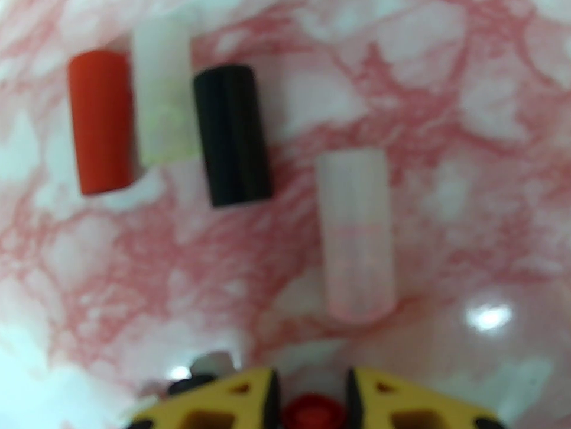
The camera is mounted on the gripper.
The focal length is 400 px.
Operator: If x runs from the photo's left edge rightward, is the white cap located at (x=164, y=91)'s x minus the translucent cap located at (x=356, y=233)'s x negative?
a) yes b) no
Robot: a)
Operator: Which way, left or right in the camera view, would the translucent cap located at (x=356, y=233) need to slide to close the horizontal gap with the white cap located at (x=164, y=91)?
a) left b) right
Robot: a)
